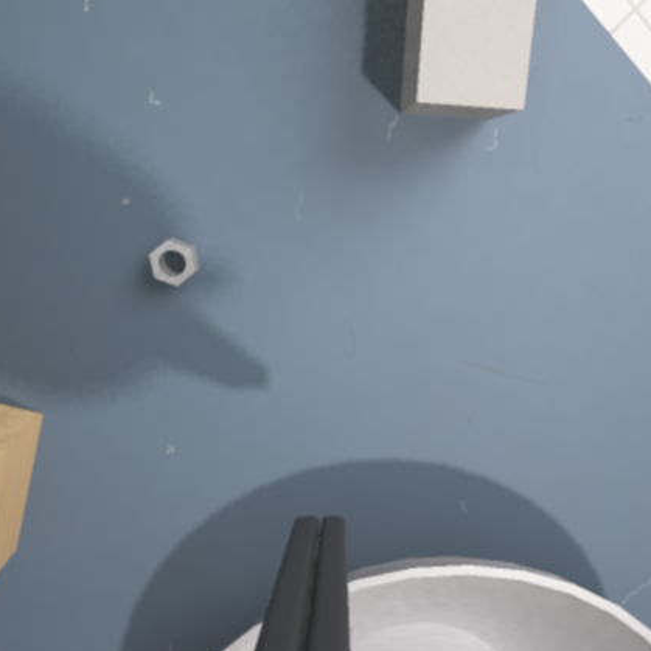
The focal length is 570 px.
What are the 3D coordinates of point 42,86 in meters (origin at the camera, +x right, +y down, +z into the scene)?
(-0.085, -0.072, 0.176)

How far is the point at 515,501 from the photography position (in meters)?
0.214

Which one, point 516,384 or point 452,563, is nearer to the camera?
point 452,563

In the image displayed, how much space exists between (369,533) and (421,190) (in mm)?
128

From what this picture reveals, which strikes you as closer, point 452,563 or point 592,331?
point 452,563

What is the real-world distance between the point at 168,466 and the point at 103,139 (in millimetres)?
113

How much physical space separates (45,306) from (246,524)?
0.338ft

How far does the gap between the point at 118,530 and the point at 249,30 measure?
0.177 m

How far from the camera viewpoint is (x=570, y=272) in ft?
0.626

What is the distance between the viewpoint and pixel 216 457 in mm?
209

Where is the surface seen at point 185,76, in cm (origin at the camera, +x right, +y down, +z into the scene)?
(-4.3, -7.6, 17.5)

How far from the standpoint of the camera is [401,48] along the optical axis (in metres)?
0.172

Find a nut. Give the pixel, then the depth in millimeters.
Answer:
(162,268), 186 millimeters

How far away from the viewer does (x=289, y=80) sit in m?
0.175

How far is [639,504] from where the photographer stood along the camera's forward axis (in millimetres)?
215

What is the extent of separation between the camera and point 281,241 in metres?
0.188

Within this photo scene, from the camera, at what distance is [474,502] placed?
8.44 inches
